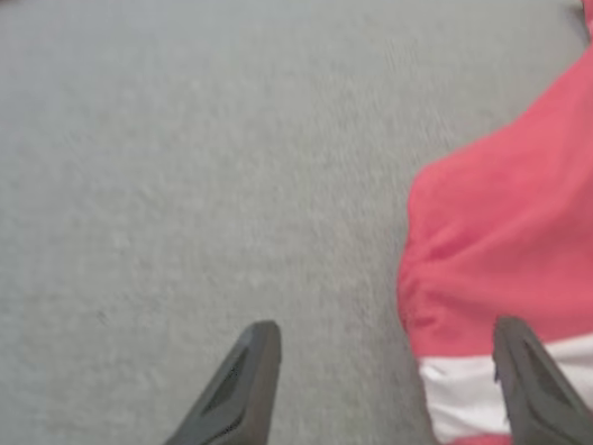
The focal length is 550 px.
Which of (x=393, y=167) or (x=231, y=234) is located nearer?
(x=231, y=234)

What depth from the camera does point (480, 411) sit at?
0.125m

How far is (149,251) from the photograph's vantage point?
20.1 centimetres

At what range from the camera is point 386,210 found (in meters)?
0.215

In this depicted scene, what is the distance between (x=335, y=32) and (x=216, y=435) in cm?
28.0

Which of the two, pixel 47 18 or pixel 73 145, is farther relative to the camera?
pixel 47 18

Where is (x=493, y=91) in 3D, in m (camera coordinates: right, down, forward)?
(0.101, -0.067, 0.279)

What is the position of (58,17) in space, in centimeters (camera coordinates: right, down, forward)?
(-12.4, -10.7, 32.4)

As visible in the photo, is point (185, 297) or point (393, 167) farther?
point (393, 167)

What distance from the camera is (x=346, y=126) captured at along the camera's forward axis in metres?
0.253

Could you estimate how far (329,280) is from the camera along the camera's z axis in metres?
0.192

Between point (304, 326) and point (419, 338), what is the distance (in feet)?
0.165

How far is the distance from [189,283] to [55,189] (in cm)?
6.8

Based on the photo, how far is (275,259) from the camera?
0.198 metres

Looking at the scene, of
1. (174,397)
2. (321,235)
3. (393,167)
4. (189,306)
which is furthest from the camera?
(393,167)

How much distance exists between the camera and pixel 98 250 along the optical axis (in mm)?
201

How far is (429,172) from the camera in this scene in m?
0.185

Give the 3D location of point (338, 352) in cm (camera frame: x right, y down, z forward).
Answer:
(1.3, 4.2, 17.4)

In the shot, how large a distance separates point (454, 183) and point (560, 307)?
0.187 feet

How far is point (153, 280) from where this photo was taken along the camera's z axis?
19.2 centimetres

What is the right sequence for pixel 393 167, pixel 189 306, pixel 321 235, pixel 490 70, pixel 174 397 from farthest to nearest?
1. pixel 490 70
2. pixel 393 167
3. pixel 321 235
4. pixel 189 306
5. pixel 174 397

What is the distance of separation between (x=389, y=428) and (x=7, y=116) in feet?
0.671

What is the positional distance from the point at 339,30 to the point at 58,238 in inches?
7.62
